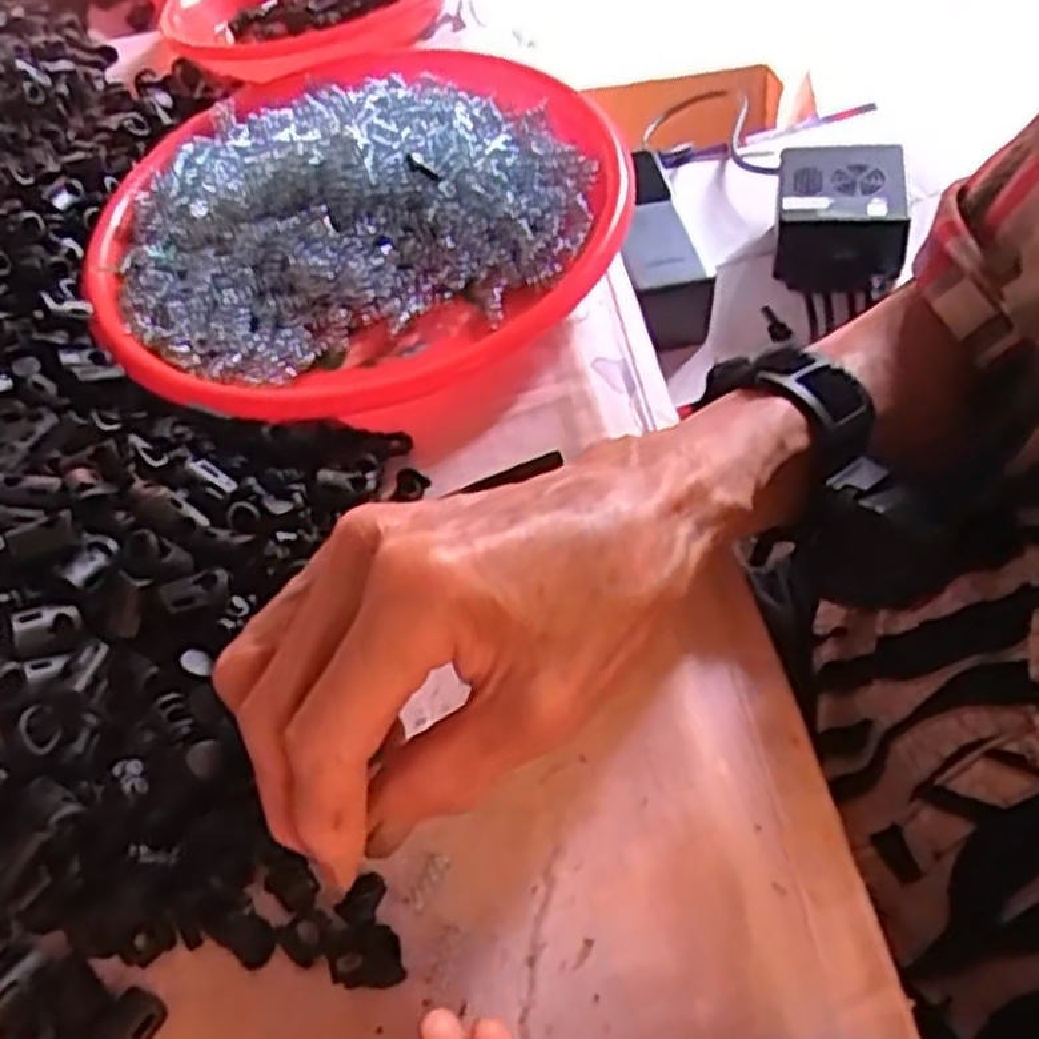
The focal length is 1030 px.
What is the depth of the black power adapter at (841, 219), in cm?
60.7
